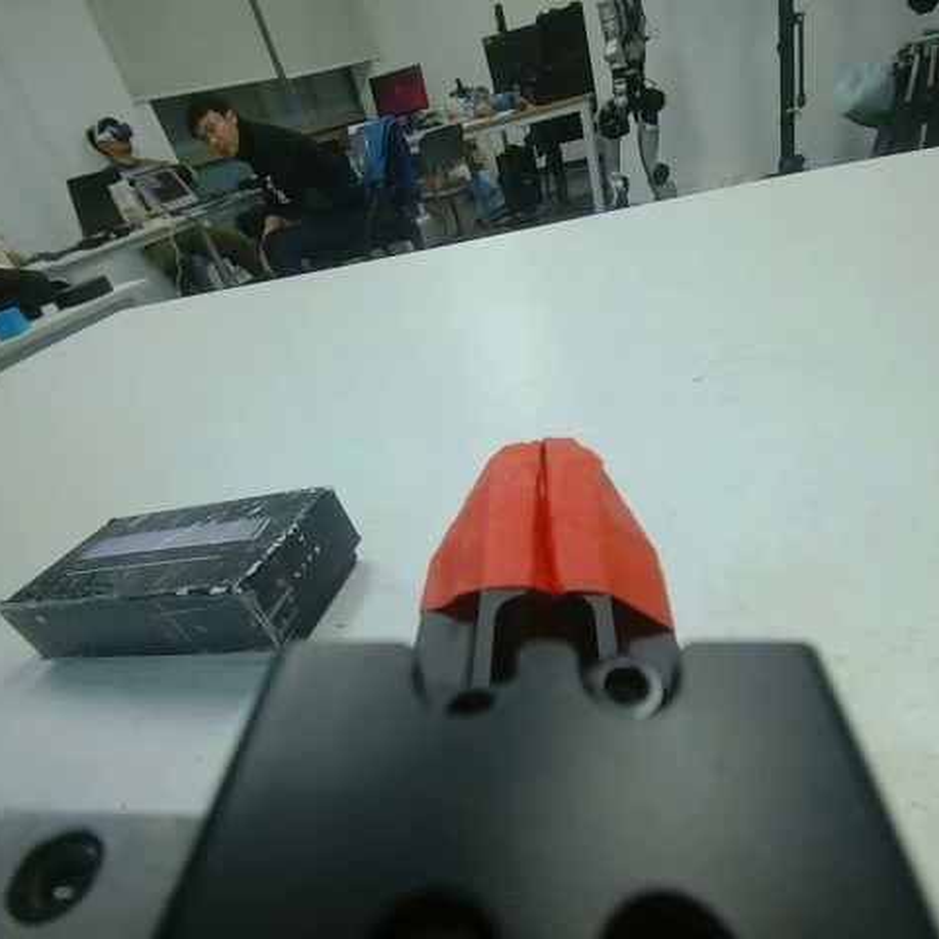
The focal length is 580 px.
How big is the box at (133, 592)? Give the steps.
Real span ≈ 12.4 cm
Edges: (1, 613), (355, 558)
Span in the image = √((355 − 1)² + (613 − 558)²) = 358 px
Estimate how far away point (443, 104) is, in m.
4.094
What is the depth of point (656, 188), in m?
2.798
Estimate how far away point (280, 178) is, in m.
2.534
